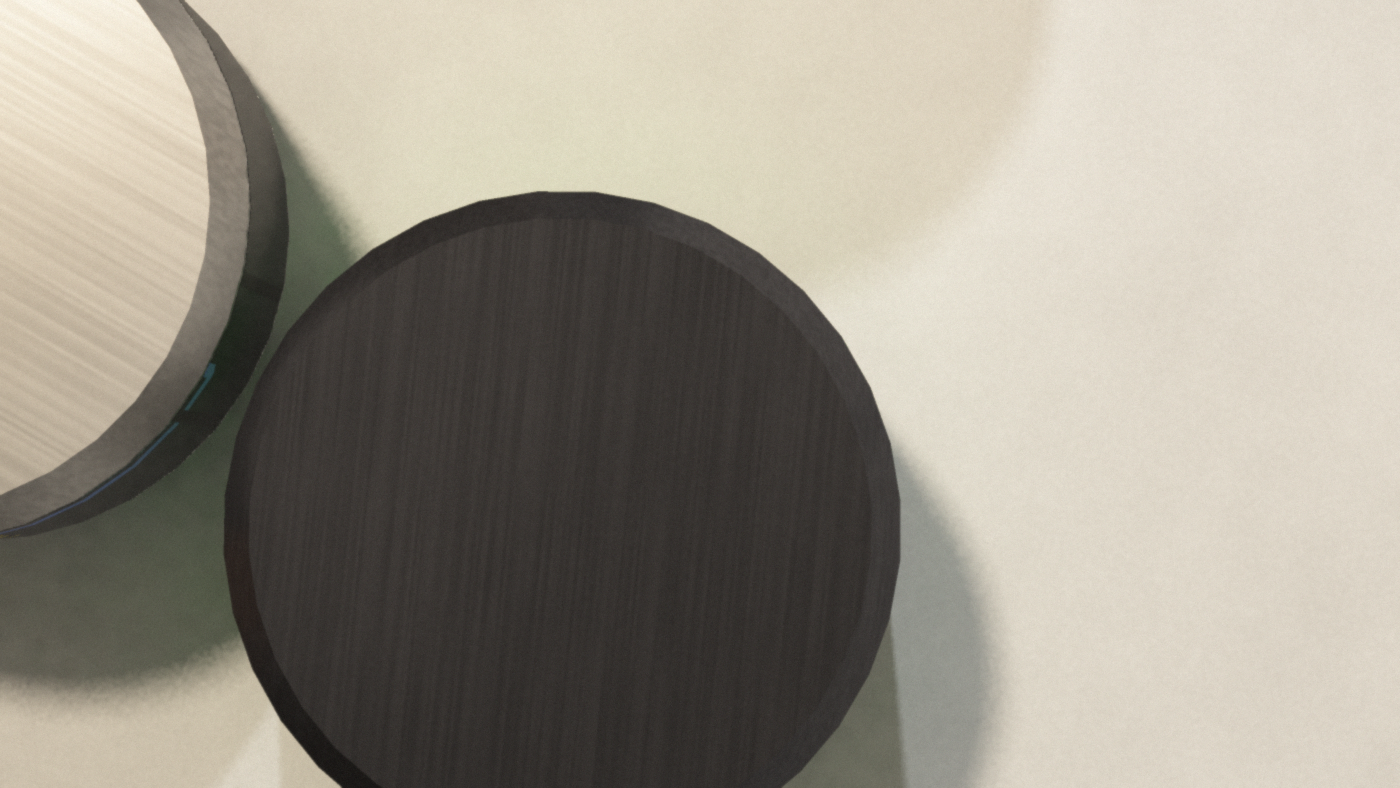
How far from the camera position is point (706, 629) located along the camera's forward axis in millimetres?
261

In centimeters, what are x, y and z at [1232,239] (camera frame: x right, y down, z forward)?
(7.5, -2.2, 29.9)

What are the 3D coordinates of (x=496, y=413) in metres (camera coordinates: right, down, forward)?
(-0.025, 0.002, 0.262)

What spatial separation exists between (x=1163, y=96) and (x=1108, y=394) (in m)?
0.043

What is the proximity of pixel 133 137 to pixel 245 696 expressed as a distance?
81 millimetres

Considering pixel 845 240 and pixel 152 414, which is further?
pixel 845 240

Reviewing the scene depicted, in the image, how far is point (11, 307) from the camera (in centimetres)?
26.2

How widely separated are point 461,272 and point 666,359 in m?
0.028

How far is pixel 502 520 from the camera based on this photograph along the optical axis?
0.262 metres

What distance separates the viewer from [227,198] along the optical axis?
26.5 cm

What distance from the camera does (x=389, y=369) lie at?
26.3 cm

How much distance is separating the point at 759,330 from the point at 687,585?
0.107ft

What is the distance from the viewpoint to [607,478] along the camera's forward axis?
0.262 m

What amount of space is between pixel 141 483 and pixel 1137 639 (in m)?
0.138

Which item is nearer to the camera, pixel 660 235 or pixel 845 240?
pixel 660 235

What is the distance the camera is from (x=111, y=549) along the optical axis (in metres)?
0.296

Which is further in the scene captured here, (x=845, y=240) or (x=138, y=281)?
(x=845, y=240)

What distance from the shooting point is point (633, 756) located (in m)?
0.261

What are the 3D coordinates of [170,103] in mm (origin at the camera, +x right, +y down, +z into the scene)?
(-66, -36, 263)

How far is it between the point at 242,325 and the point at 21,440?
0.102 ft

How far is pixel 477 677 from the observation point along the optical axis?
26.1cm
